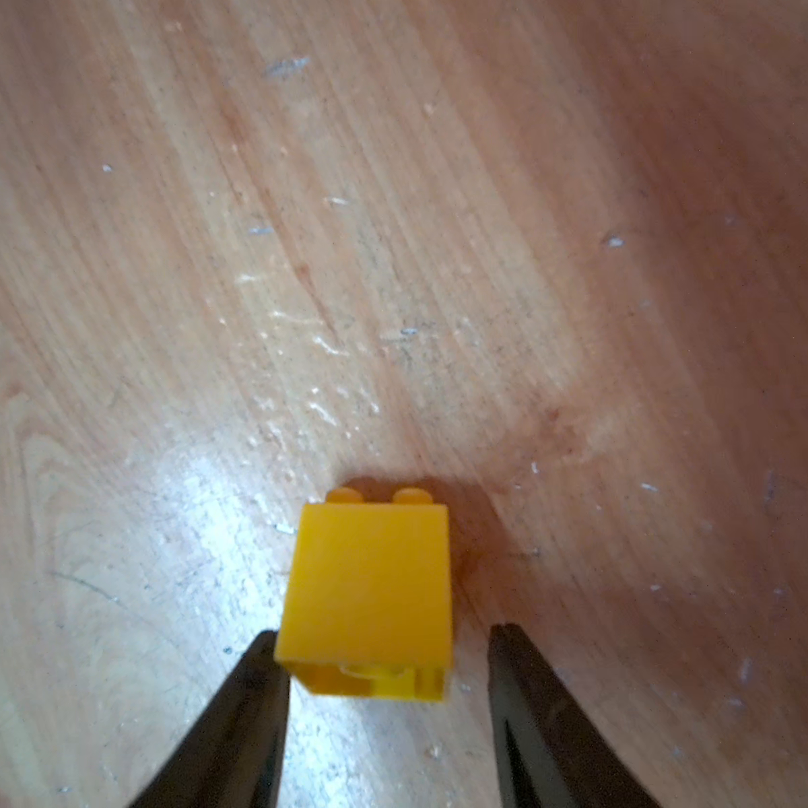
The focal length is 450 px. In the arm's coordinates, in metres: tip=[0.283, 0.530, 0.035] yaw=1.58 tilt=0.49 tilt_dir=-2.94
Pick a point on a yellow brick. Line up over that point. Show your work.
Yellow brick: at (372, 595)
Spot straight below the gripper: (397, 614)
Offset right in the image ~ -0.002 m
Offset up in the image ~ 0.015 m
Image right, in the arm's axes = (cos(yaw), sin(yaw)) = (cos(1.58), sin(1.58)) = (-0.009, 1.000)
Image up, in the arm's axes = (-sin(yaw), cos(yaw)) = (-1.000, -0.009)
Move = offset right * image right + offset up * image up = -0.002 * (-0.009, 1.000) + 0.015 * (-1.000, -0.009) = (-0.015, -0.002) m
Target = tip + move = (0.283, 0.530) + (-0.015, -0.002) = (0.268, 0.528) m
Length of the move = sqrt((-0.015)**2 + (-0.002)**2) = 0.015 m
Already lined up (within 0.02 m)? 0.015 < 0.02, so yes
